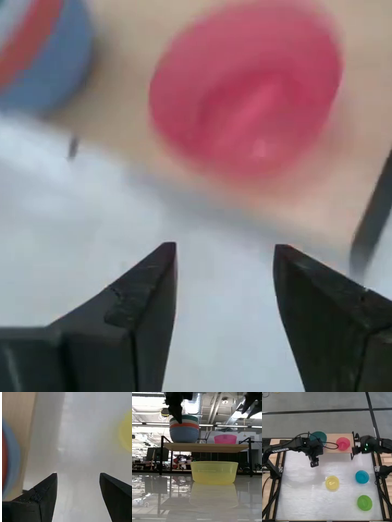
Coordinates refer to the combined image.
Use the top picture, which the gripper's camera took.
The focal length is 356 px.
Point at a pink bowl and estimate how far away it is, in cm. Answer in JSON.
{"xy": [246, 98], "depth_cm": 24.0}
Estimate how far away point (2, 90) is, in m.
0.26
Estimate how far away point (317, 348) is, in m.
0.08
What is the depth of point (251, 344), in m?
0.35
